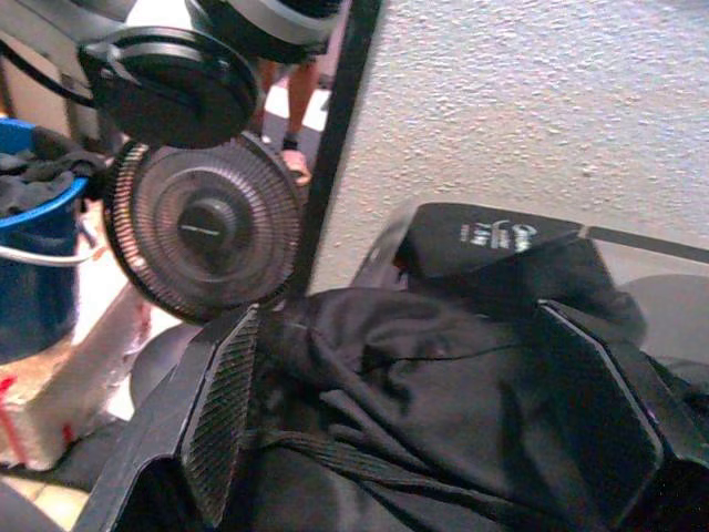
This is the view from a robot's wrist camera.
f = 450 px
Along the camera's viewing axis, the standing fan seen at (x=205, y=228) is 74 cm out.
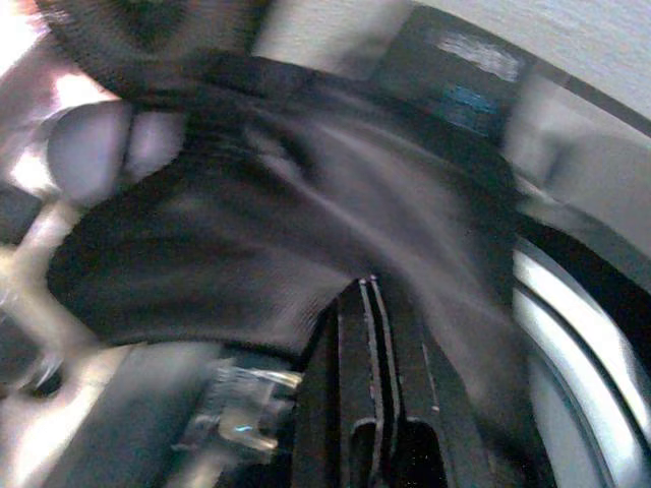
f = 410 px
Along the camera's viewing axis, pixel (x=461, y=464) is 6 cm out.
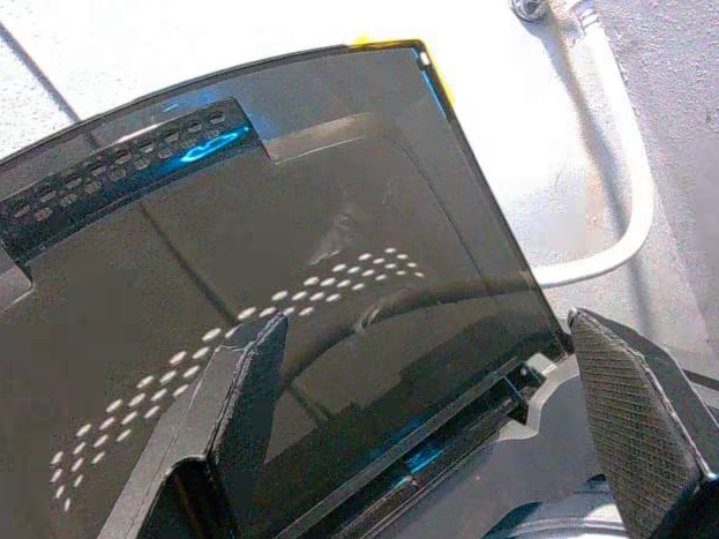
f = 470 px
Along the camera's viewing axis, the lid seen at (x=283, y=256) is 30 cm out.
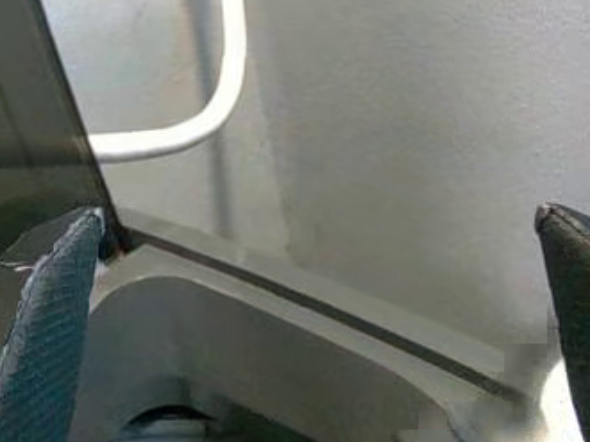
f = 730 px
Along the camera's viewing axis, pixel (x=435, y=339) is 34 cm out.
